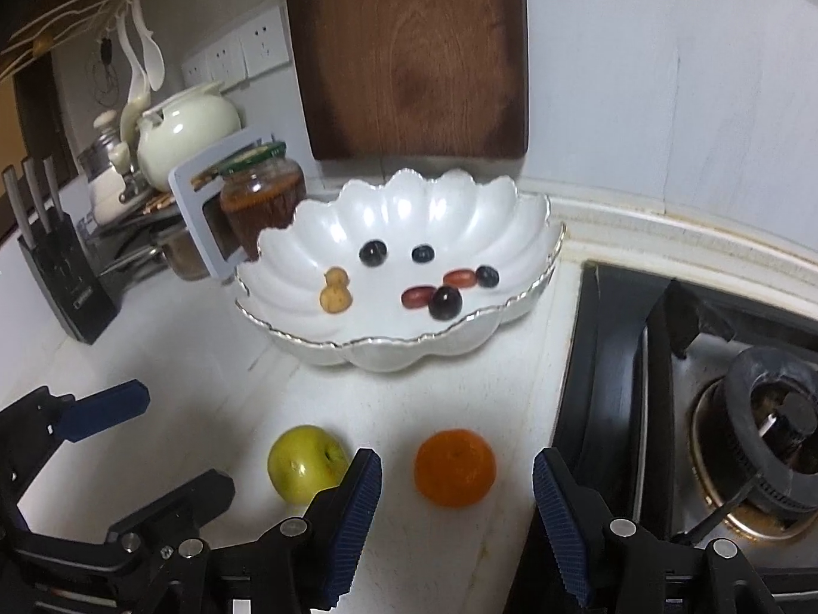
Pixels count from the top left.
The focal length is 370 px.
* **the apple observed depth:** 18.0 cm
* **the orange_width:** 4.5 cm
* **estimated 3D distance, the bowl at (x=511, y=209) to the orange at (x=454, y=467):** 26.7 cm
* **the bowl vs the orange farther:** The bowl
